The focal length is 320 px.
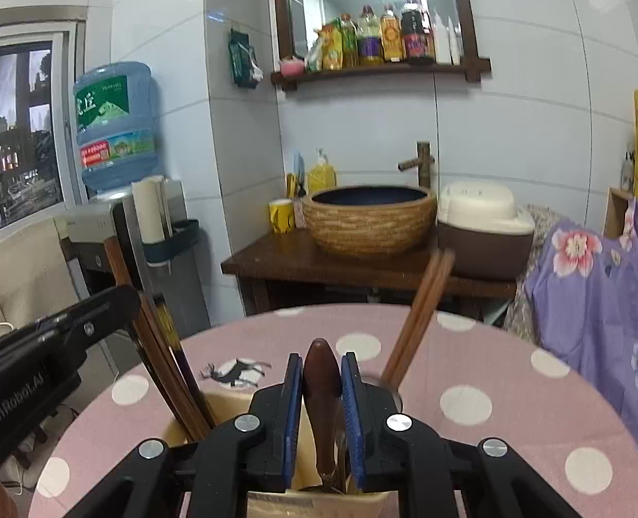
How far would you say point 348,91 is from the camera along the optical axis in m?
1.018

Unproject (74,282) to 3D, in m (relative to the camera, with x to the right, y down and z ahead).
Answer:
(-0.846, 0.064, 0.849)

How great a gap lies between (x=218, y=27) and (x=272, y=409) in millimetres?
1055

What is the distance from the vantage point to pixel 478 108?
879 mm

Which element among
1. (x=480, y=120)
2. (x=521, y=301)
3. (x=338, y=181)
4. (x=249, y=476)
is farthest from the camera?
(x=338, y=181)

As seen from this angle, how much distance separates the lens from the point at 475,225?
22.86 inches

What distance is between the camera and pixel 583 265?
509 mm

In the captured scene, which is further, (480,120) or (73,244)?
(480,120)

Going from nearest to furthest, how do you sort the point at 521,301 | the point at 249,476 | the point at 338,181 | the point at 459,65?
the point at 249,476 < the point at 521,301 < the point at 459,65 < the point at 338,181

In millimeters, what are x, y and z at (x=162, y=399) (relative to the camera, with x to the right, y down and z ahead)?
(-231, 202, 387)

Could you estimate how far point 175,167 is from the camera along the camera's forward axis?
905 millimetres

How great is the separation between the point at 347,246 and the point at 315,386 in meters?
0.687

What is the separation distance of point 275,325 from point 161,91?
828 millimetres

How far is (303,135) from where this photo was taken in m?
1.138

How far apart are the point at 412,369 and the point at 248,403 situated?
29.0cm

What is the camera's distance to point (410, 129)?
0.997 metres

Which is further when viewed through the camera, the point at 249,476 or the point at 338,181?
the point at 338,181

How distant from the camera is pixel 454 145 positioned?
3.157ft

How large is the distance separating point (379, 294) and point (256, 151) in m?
0.634

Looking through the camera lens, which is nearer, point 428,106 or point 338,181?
point 428,106

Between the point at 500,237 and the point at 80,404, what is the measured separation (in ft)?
4.527

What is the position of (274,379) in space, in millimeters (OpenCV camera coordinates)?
(-64, 170, 423)

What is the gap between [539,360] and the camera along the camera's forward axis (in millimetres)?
378
